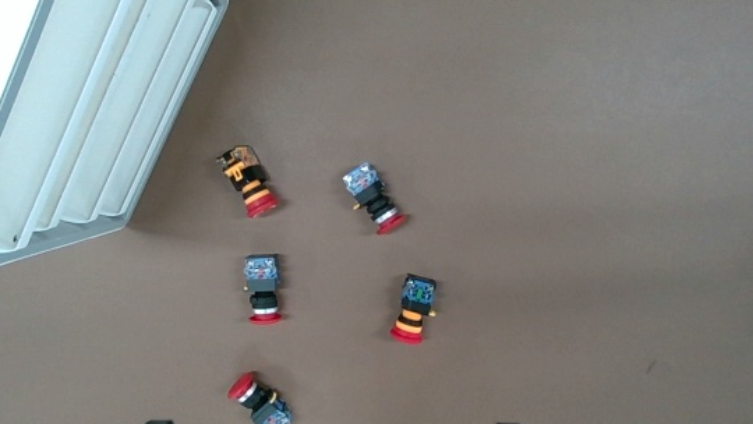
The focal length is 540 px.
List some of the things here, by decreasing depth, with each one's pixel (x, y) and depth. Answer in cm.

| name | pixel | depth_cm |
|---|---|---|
| small toy figure | [416, 303] | 60.5 |
| small toy figure | [262, 279] | 60.3 |
| small toy figure | [364, 184] | 58.3 |
| small toy figure | [241, 165] | 57.5 |

